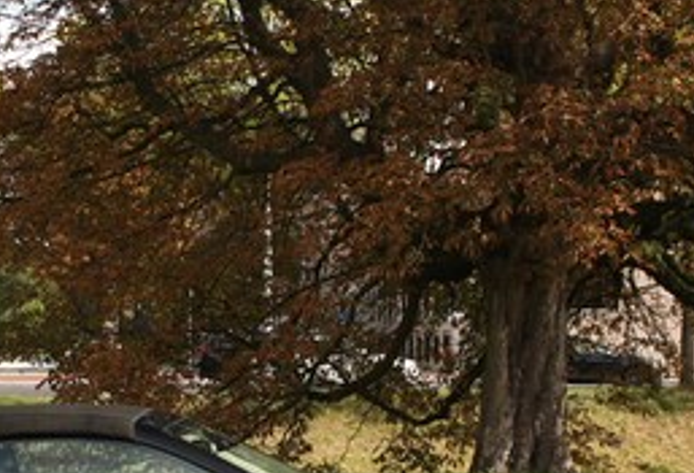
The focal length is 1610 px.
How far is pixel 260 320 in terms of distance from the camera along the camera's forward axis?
2125cm

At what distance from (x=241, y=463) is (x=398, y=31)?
1143 centimetres

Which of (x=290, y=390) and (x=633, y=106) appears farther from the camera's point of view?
(x=290, y=390)

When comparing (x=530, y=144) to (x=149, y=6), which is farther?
(x=149, y=6)

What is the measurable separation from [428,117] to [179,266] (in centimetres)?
477

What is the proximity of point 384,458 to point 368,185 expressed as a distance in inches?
263

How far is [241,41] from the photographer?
2001 cm

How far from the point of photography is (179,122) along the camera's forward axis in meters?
19.9

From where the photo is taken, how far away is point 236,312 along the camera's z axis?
21279 millimetres

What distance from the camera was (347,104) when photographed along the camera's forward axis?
662 inches

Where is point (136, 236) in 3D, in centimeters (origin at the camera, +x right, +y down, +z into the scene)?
(-259, -1, 1969)

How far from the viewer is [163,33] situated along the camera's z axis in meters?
19.5

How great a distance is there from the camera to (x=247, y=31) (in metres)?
19.5

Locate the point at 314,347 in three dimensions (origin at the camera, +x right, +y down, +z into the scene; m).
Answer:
(-0.38, 1.30, 18.89)

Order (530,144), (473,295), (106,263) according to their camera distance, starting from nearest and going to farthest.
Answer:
(530,144) → (106,263) → (473,295)

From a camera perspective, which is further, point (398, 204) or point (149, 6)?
point (149, 6)

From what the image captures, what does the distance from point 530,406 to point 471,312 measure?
3.82 meters

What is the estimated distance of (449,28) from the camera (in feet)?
56.1

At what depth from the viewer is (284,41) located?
62.7 ft

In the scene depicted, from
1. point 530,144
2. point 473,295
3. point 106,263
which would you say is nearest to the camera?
point 530,144

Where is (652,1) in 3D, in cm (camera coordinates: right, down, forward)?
(284, -220, 1571)

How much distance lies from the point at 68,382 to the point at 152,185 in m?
3.49

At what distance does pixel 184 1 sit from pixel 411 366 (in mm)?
6650
